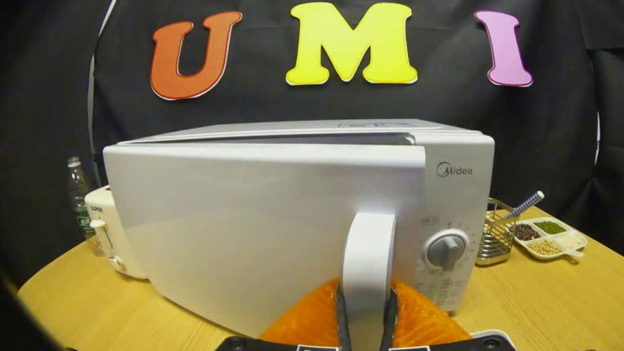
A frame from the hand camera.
10 cm: is the microwave seen at <274, 212> farther than that from the camera?
yes
32 cm: is point <267, 198> farther than that from the camera?
no
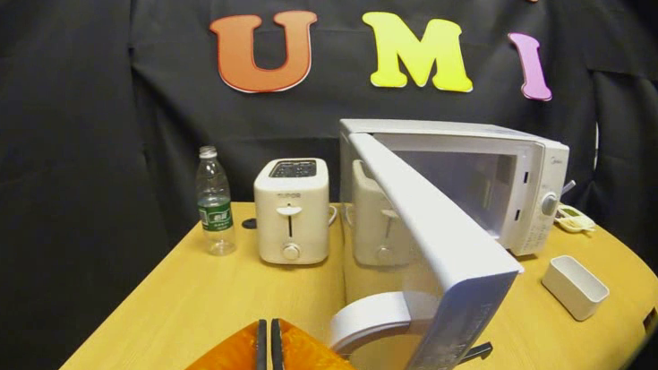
50 cm: is point <455, 84> farther than that from the camera?
yes
20 cm: is the door seen at <441, 257> farther than that from the camera?
no
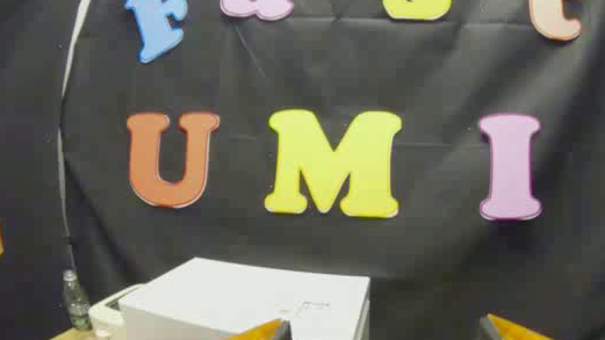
50 cm: is point <422, 328> farther than that from the camera?
yes
100 cm: is the microwave seen at <246, 291> farther than that from the camera?
no
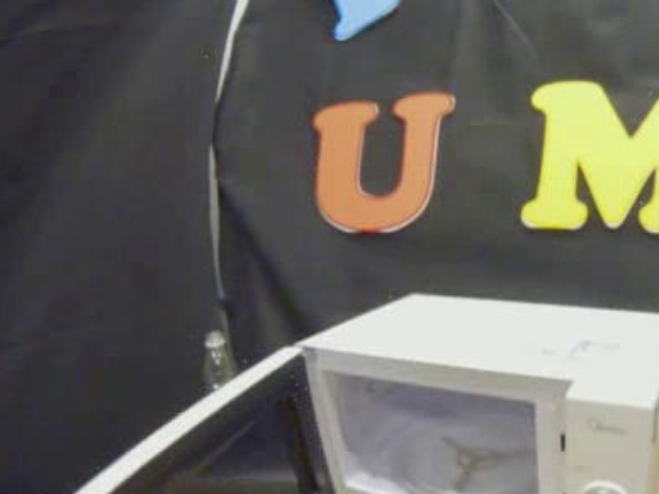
70 cm: is point <223, 94> farther than that from the camera?
yes
150 cm: is point <359, 460> farther than that from the camera?
no
